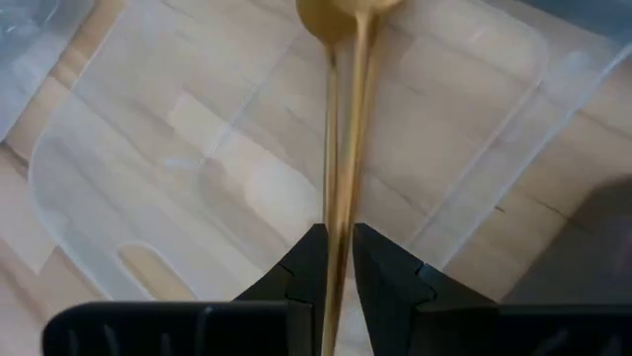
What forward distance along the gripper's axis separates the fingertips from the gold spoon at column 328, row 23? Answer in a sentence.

The remaining forward travel before the fingers are even with the gold spoon at column 328, row 23 is 9 cm.

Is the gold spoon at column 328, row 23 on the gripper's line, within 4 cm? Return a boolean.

False

